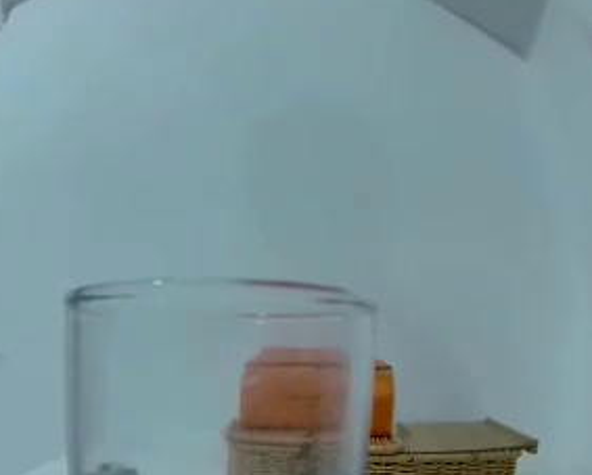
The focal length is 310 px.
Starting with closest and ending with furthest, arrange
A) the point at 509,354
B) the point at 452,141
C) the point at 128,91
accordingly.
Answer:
the point at 509,354
the point at 452,141
the point at 128,91

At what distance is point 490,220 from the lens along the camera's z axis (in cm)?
44.1

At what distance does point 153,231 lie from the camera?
447mm

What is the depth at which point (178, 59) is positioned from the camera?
0.56m

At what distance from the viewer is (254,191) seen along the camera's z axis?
0.46 m

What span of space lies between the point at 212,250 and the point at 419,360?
314 mm

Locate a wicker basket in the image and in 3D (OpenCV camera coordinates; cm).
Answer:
[431,463], at (13.7, 19.7, 24.3)

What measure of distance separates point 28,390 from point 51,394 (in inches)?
2.24

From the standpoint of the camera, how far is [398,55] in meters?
0.54

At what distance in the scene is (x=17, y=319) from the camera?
0.41 metres

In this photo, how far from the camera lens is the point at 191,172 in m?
0.48

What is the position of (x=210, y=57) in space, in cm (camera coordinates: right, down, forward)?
(-14.2, -33.9, 55.8)

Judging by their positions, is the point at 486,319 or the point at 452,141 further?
the point at 452,141

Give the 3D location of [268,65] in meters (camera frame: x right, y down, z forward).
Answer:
(-0.037, -0.298, 0.541)

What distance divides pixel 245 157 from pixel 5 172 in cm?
53.5

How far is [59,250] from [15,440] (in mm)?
359

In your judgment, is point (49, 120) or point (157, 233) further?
point (49, 120)

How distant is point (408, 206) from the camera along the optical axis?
45.1 centimetres
